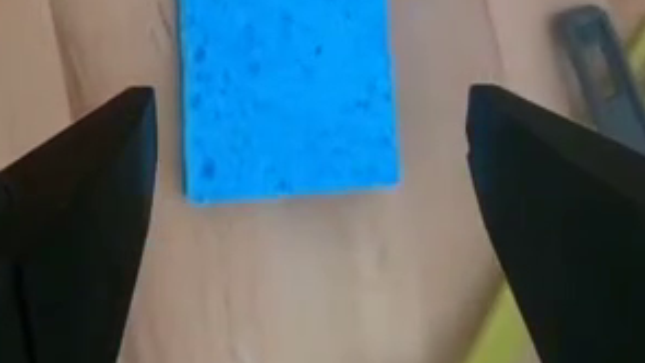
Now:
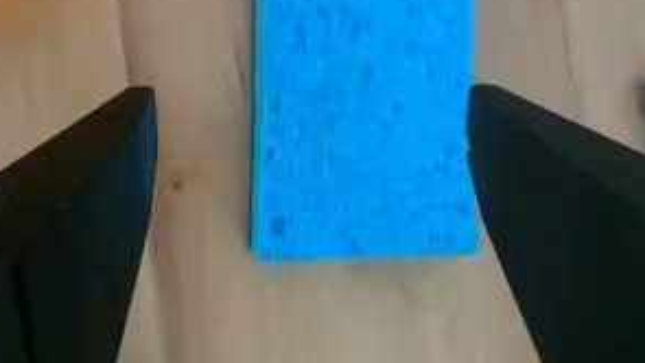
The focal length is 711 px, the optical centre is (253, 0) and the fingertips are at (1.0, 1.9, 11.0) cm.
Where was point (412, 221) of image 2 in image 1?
[336, 157]
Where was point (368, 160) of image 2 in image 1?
[293, 102]
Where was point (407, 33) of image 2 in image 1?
out of view
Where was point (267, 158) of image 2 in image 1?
[194, 106]
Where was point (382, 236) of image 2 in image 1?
[309, 172]
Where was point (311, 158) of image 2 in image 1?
[237, 103]
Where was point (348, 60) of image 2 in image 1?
[269, 9]
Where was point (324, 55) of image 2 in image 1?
[245, 6]
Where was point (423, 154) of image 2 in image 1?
[345, 93]
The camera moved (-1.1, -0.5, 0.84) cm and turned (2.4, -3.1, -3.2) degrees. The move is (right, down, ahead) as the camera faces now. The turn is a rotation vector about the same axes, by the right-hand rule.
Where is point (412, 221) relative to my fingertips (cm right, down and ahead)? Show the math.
In image 1: (336, 157)
Lens distortion: small
Without the rotation = (336, 157) rotated by (-2.4, 3.1, 3.2) degrees = (366, 195)
Disparity in x = 366 − 412 = -46 px
Pixels from centre = 366 − 253 = 113 px
Depth = (focal length × move right − pixels from centre × move ahead) ÷ disparity = (711 × (-1.1) − 113 × 0.84) ÷ (-46) = (-782.1 − 94.92) ÷ (-46) = -877.02 ÷ (-46) = 19.1 cm
Right of the camera = (x − centre x) × depth ÷ focal length = (412 − 253) × 19.1 ÷ 711 = 4.3 cm
Down from the camera = (y − centre y) × depth ÷ focal length = (221 − 0) × 19.1 ÷ 711 = 5.9 cm
Offset = (right, down, depth) − fingertips = (4.3, 5.9, 19.1) − (1.0, 1.9, 11.0) = (3.3, 4.0, 8.1) cm
Between the fingers? no
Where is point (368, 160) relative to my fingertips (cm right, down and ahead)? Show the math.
In image 1: (293, 102)
Lens distortion: small
Without the rotation = (293, 102) rotated by (-2.4, 3.1, 3.2) degrees = (325, 136)
Disparity in x = 325 − 368 = -43 px
Pixels from centre = 325 − 253 = 72 px
Depth = (focal length × move right − pixels from centre × move ahead) ÷ disparity = (711 × (-1.1) − 72 × 0.84) ÷ (-43) = (-782.1 − 60.48) ÷ (-43) = -842.58 ÷ (-43) = 19.6 cm
Right of the camera = (x − centre x) × depth ÷ focal length = (368 − 253) × 19.6 ÷ 711 = 3.2 cm
Down from the camera = (y − centre y) × depth ÷ focal length = (160 − 0) × 19.6 ÷ 711 = 4.4 cm
Offset = (right, down, depth) − fingertips = (3.2, 4.4, 19.6) − (1.0, 1.9, 11.0) = (2.2, 2.5, 8.6) cm
Between the fingers? no
